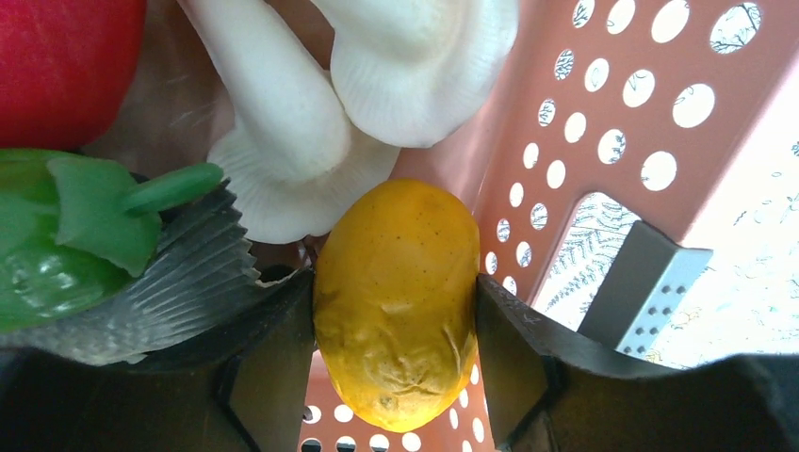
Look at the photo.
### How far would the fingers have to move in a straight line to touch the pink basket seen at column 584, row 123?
0.081 metres.

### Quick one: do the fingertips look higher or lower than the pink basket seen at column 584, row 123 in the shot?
Lower.

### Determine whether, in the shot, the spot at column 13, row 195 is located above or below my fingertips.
Above.

